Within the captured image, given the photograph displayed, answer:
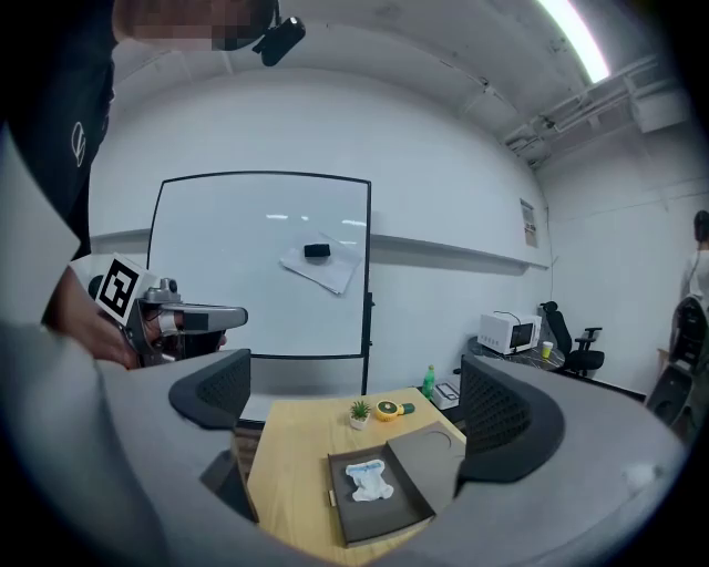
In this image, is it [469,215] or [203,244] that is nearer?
[203,244]

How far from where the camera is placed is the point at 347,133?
931mm

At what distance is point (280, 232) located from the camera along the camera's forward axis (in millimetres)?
703

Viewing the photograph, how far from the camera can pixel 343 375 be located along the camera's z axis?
42.94 inches

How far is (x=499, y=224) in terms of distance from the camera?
1.246 meters

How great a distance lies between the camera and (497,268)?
4.706 feet

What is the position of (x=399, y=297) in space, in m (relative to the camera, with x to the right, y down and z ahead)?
(0.322, 0.122, 1.177)

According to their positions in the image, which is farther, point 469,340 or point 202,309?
point 469,340

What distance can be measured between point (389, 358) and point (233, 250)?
46.96 inches

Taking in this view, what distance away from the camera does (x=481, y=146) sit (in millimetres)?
1251

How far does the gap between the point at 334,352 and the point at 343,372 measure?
441 millimetres

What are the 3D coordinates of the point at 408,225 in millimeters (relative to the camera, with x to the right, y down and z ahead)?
(342, -352, 1012)

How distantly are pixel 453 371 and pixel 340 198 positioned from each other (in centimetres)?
167.8

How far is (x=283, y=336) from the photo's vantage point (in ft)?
2.338

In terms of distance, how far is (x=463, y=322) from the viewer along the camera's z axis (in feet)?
4.337

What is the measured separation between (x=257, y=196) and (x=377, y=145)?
87.8cm

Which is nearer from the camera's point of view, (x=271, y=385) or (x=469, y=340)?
(x=271, y=385)

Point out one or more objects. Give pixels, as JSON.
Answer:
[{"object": "grey open box", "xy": [391, 516]}, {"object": "yellow table", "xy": [290, 471]}]
